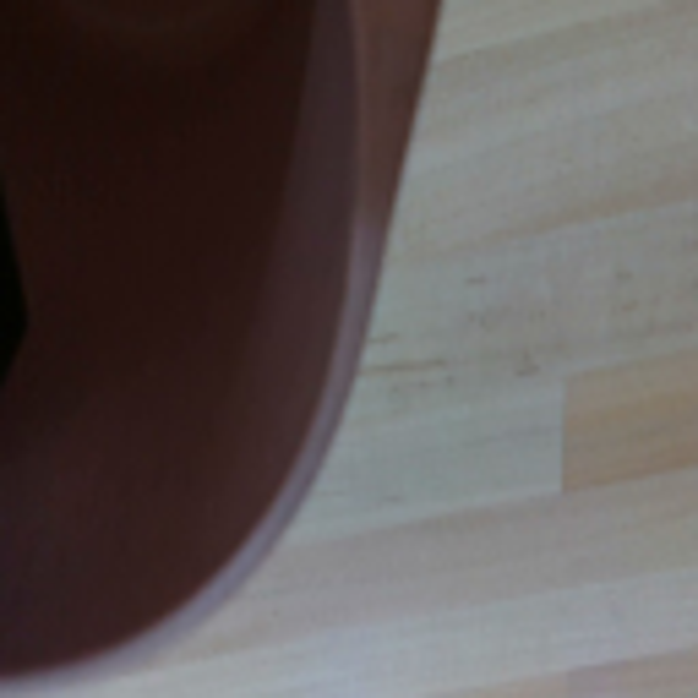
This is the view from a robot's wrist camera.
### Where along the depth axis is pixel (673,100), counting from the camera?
15.0 cm.

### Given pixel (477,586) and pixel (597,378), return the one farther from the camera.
Pixel (477,586).

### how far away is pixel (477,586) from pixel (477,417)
5.4 cm.

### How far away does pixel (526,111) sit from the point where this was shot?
15.0 cm.

